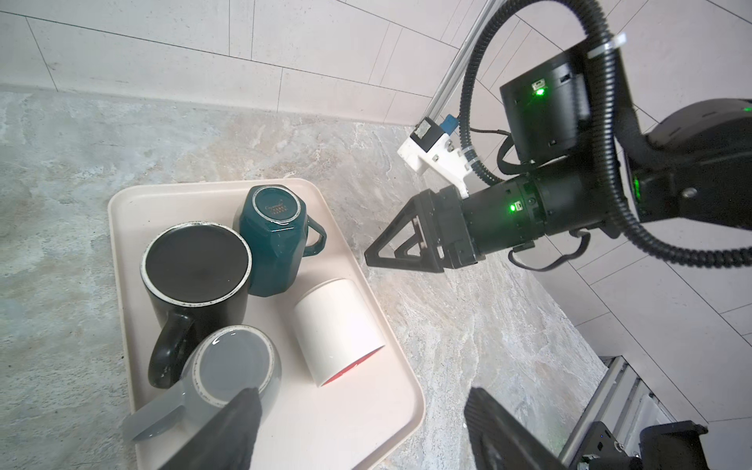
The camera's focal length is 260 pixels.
How far left/right must the TCP travel to sit in line with the upside-down grey mug near [231, 365]?
A. left 8.9 centimeters
B. right 8.9 centimeters
Answer: A
How much more forward travel do the fingers need to be level with the upside-down grey mug near [231, 365]?
A. 1.3 centimeters
B. 6.1 centimeters
C. 3.6 centimeters
D. 2.1 centimeters
Answer: B
